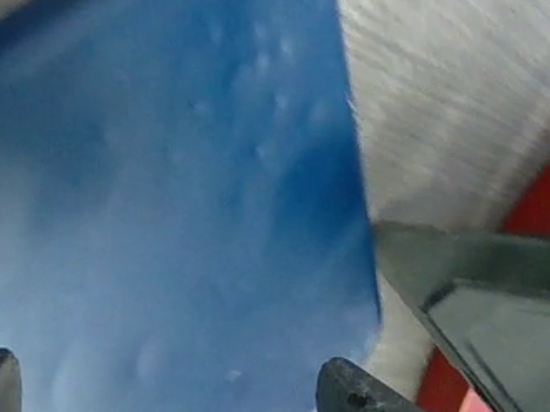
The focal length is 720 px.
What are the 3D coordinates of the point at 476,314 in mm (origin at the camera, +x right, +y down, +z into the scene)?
(52, 29, 194)

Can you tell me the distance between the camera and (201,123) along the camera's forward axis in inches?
6.76

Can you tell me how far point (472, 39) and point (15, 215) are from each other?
172 mm

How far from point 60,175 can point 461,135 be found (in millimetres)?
172

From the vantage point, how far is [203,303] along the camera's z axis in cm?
19.9

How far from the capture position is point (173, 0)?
0.502 feet

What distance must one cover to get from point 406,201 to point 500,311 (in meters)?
0.084

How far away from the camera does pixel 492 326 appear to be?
195 millimetres

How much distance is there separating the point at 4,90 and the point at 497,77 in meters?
0.198

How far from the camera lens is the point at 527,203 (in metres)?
0.336

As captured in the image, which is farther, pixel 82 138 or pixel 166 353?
pixel 166 353

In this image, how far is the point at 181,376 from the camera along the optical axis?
20.6 centimetres

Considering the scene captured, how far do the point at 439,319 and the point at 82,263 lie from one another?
0.307 ft

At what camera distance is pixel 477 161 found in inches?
11.72

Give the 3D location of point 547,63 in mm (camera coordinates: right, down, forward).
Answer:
(105, -54, 302)

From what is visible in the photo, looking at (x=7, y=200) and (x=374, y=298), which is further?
(x=374, y=298)

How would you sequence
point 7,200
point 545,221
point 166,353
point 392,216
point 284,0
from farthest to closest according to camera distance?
point 545,221 → point 392,216 → point 166,353 → point 284,0 → point 7,200

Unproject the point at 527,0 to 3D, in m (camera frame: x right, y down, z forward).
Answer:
(0.087, -0.071, 0.271)

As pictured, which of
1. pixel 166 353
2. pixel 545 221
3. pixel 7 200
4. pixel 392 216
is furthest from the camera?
pixel 545 221

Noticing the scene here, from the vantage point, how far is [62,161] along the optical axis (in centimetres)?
14.9

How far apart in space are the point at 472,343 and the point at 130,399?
0.094 metres

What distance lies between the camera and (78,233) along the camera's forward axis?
159 mm
